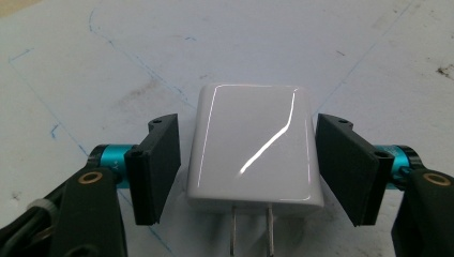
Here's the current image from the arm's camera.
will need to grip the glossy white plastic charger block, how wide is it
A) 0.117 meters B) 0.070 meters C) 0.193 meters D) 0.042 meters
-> D)
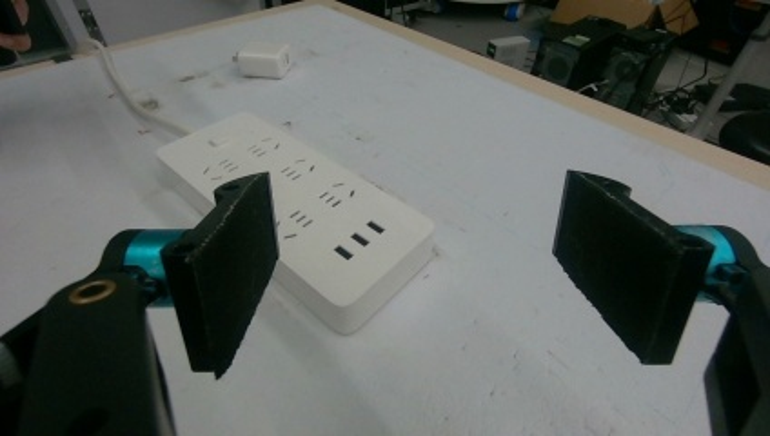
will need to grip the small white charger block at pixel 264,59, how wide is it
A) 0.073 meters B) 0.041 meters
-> B)
